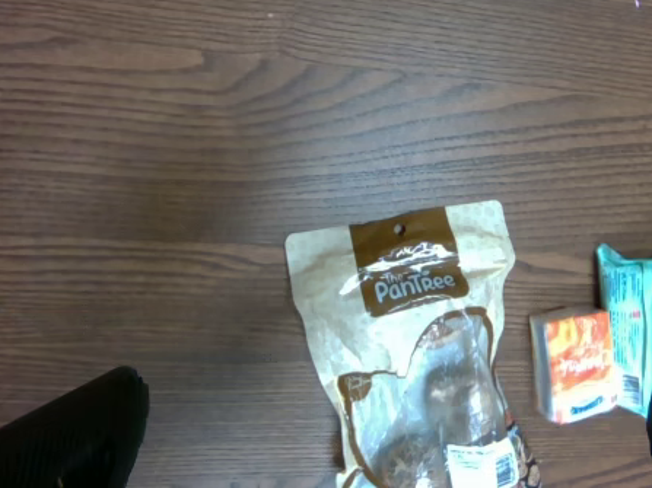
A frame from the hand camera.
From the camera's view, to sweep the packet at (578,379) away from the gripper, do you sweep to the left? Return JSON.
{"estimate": "no"}

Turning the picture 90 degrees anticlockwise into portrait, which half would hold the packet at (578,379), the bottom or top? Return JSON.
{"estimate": "top"}

